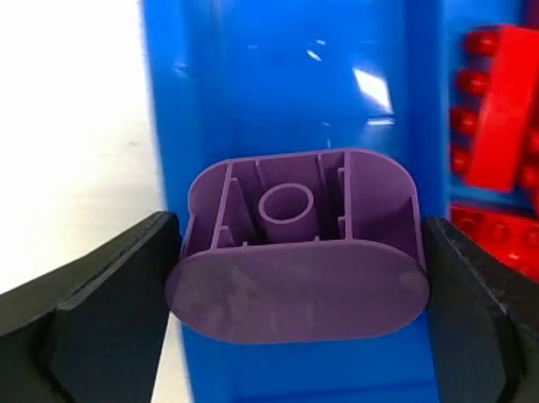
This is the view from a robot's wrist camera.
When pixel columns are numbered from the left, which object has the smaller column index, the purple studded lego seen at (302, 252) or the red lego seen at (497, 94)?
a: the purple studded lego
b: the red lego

a: the purple studded lego

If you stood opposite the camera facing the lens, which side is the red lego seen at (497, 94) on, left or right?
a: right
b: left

b: left

